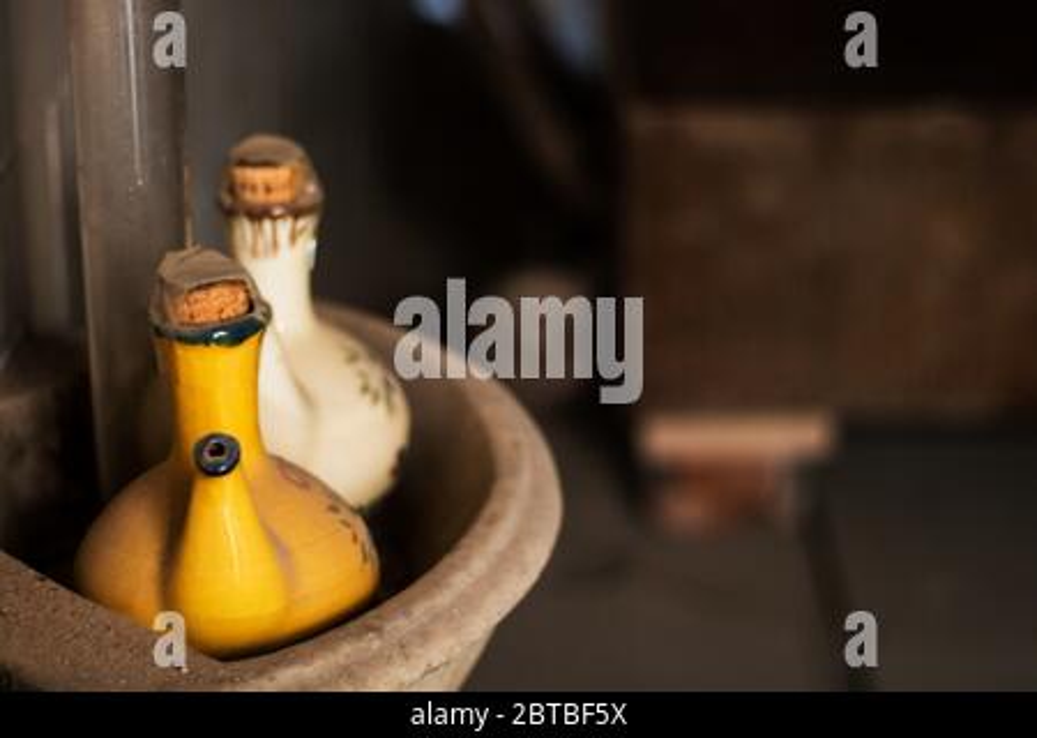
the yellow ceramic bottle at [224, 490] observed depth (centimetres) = 115
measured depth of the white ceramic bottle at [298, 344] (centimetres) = 134
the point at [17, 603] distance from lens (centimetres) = 116
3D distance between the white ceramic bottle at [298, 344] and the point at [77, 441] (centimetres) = 13
